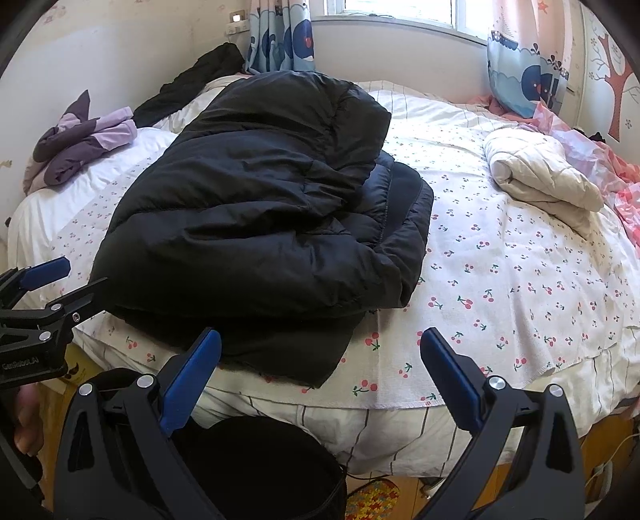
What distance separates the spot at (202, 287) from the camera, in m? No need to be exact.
approximately 0.13 meters
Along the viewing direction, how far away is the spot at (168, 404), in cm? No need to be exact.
approximately 6 centimeters
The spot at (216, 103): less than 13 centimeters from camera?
no
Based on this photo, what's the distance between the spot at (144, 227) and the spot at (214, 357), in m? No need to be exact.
approximately 0.10 meters
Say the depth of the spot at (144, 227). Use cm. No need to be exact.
approximately 13 centimeters
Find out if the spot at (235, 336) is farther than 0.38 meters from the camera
no
